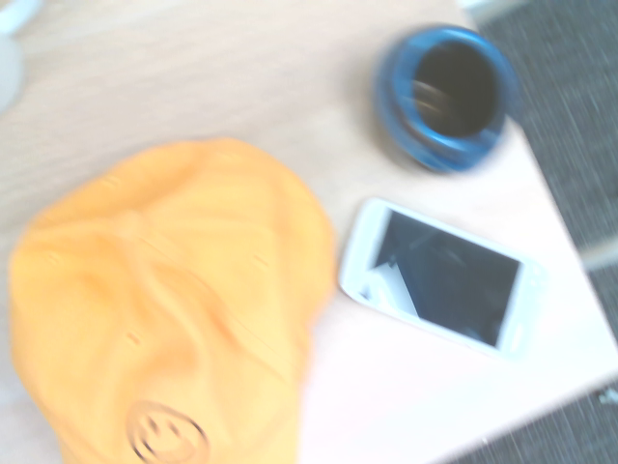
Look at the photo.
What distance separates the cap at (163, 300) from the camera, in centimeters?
29.3cm
